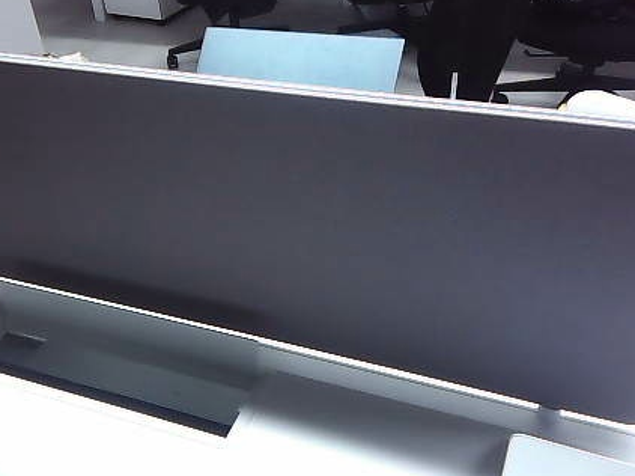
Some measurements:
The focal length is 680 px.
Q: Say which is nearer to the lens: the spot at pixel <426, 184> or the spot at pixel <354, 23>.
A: the spot at pixel <426, 184>
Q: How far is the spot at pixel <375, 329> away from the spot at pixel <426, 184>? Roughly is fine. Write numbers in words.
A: twenty centimetres
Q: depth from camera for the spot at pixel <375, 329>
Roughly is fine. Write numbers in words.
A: seventy-five centimetres
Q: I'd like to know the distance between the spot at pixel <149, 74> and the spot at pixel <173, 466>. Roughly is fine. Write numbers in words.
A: forty centimetres
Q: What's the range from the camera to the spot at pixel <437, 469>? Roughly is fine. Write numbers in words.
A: seventy centimetres
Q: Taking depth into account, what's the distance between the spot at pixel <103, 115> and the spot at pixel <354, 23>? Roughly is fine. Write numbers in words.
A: two hundred eighty-nine centimetres
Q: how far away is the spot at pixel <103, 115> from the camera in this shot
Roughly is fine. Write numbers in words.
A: seventy-one centimetres
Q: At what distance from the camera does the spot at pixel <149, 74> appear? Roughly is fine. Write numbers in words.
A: sixty-seven centimetres
